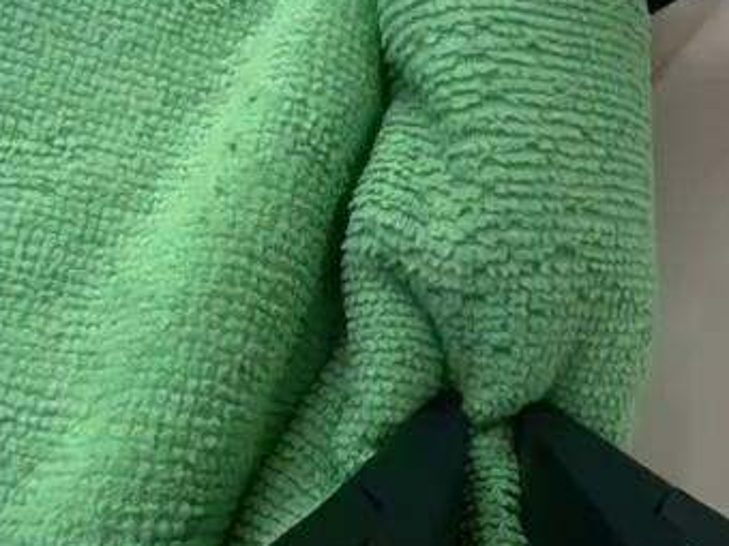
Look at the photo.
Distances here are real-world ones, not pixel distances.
The distance of pixel (236, 191) from pixel (9, 465) is about 56 millimeters.
Looking through the camera, pixel (487, 93) is about 101 millimeters away.
Relative to the camera, pixel (9, 465) sits at a depth of 114 millimeters.
Judging by eye, pixel (556, 249) is 97 millimeters from the camera.
